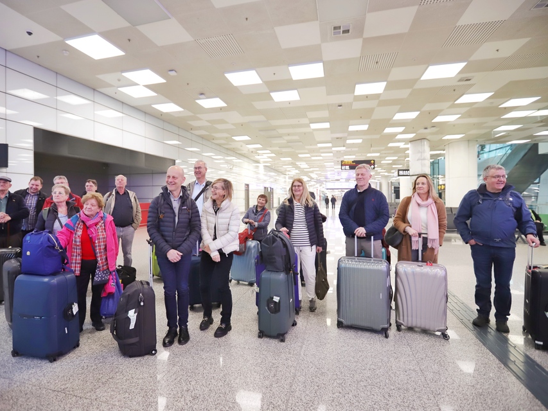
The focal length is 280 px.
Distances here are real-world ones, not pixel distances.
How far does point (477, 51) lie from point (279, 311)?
24.7ft

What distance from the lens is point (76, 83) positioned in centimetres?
820

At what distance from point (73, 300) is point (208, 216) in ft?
4.71

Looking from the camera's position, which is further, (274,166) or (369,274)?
(274,166)

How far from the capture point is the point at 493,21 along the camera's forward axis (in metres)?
5.34

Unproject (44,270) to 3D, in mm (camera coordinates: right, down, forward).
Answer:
(-1980, 555, 2352)

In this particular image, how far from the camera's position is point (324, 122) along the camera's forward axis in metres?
12.4

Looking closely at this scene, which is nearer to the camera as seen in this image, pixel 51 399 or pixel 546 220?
pixel 51 399

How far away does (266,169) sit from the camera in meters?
29.1

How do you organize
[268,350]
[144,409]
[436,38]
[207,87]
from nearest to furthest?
[144,409] < [268,350] < [436,38] < [207,87]

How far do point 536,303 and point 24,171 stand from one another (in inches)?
395

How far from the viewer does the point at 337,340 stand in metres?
2.75

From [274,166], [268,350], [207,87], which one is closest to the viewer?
[268,350]

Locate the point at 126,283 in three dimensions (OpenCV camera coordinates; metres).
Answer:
(-1.76, 0.93, 3.28)

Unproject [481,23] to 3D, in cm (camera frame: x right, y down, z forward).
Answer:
(404, -355, 540)

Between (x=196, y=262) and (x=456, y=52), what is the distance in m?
7.43

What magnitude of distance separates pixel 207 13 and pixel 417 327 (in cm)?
594

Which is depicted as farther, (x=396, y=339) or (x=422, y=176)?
(x=422, y=176)

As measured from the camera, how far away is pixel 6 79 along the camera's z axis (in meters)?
6.49

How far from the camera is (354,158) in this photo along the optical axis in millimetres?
22574

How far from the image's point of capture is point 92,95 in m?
8.76

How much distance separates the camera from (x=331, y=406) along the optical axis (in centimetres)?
185

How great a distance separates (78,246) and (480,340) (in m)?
4.09
